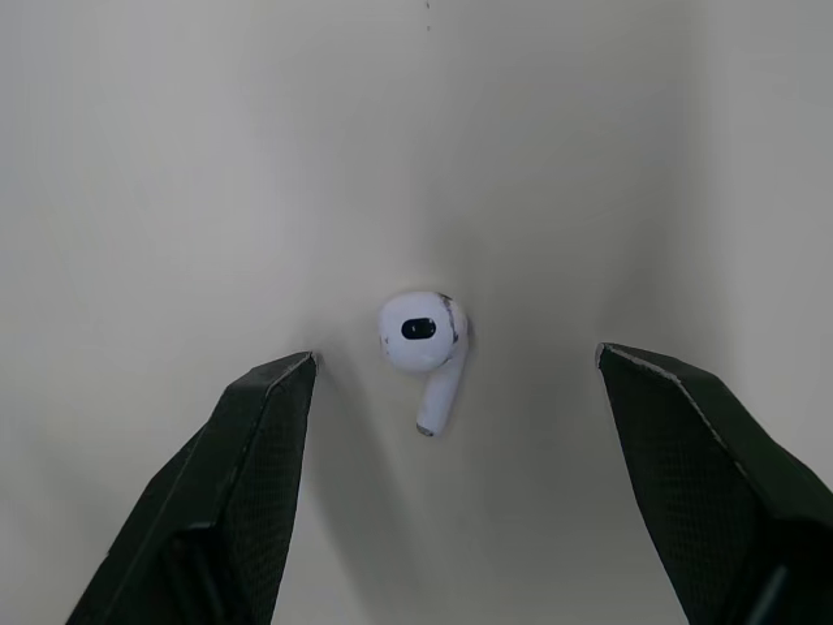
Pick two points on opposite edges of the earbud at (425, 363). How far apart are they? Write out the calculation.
Real size ≈ 1.6 cm
Edges: (393, 363), (464, 363)
Size in the image = 464 - 393 = 71 px
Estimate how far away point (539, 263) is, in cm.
10.4
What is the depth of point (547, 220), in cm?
10.2
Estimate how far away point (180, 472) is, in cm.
6.4
